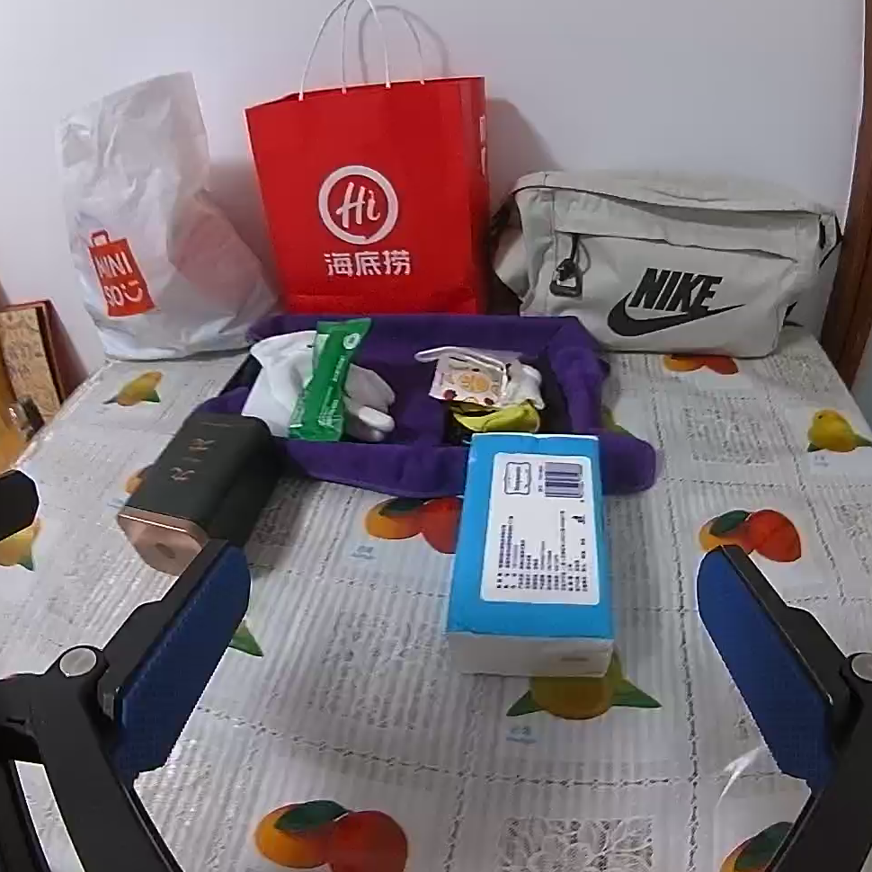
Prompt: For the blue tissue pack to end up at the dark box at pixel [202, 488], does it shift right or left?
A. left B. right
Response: A.

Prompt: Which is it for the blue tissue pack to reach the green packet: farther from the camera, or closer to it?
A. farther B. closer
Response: A.

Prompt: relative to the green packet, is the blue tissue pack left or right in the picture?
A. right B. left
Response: A.

